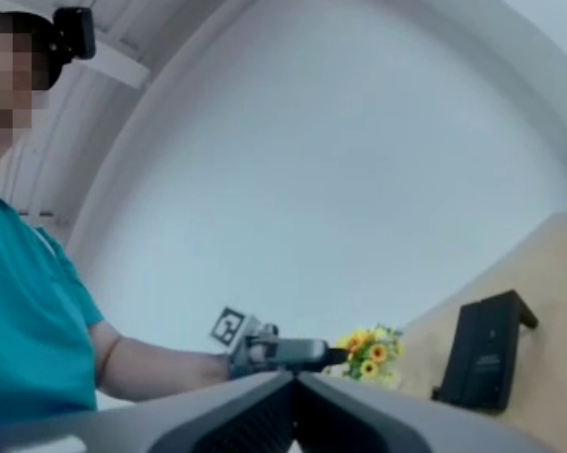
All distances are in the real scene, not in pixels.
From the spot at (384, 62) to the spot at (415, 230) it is 26 inches.
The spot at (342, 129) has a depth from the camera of 33 inches.
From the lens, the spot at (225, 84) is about 43 inches away.
